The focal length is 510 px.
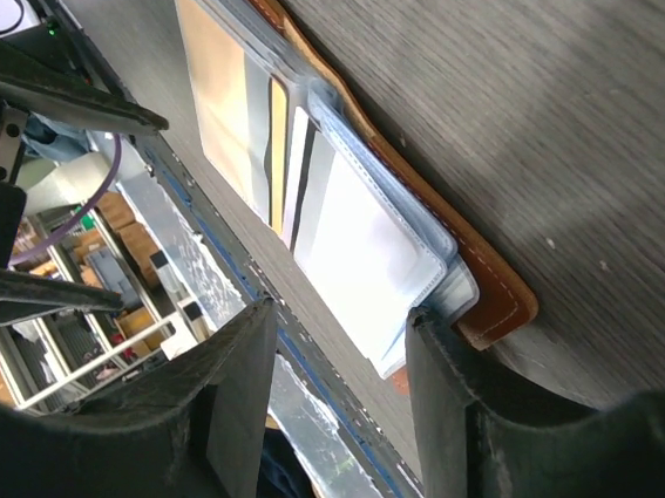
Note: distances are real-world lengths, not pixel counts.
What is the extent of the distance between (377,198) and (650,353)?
0.067m

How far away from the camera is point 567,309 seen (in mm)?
108

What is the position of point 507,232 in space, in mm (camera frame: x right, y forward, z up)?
(39, 111, 4)

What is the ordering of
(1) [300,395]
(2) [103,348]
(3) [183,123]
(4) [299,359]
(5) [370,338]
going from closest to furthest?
(5) [370,338] → (3) [183,123] → (4) [299,359] → (1) [300,395] → (2) [103,348]

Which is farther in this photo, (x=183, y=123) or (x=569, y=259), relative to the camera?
(x=183, y=123)

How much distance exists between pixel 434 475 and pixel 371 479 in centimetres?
31.0

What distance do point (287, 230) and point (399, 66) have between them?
0.094 m

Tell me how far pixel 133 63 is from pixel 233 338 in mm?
288

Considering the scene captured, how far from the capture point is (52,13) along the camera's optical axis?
464 millimetres

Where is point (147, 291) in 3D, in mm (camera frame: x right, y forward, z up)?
(-1431, 3976, -328)

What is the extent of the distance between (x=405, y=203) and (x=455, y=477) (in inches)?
2.51

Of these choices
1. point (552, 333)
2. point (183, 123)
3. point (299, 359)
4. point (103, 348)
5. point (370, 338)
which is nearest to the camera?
point (552, 333)

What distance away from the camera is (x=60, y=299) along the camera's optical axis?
0.179 m

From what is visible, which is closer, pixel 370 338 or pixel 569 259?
pixel 569 259

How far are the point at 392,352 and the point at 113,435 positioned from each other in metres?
0.132

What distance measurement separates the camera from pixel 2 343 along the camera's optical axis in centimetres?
371.1

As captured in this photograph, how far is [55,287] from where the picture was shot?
178 mm

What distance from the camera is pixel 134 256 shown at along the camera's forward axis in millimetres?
4096

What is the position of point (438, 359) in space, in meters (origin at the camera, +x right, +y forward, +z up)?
(0.020, 0.097, -0.021)

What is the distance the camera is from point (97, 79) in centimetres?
43.5

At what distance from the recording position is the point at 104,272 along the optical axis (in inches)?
154.69

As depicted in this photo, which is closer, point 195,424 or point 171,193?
point 195,424

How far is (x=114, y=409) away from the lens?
7.2 cm
